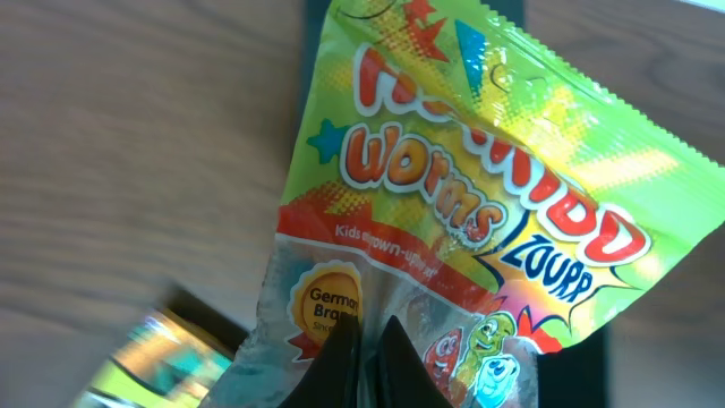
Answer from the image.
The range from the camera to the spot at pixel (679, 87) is 0.37 metres.
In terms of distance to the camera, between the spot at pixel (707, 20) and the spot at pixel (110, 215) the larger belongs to the spot at pixel (707, 20).
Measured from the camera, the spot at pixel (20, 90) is 0.24 metres away.
